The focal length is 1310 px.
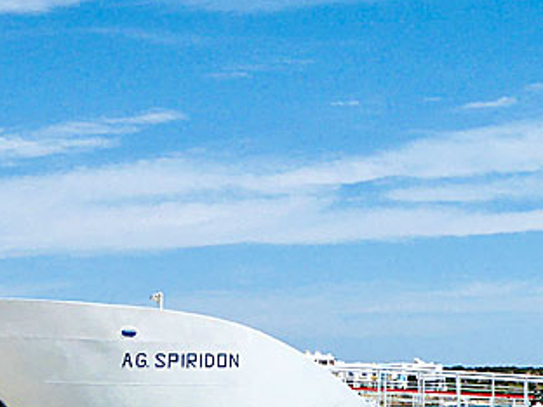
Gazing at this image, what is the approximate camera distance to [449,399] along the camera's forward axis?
26218 mm

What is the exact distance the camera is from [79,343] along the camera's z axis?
2057cm

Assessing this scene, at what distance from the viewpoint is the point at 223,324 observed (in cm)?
2158

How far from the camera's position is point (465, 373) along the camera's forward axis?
27.1 metres
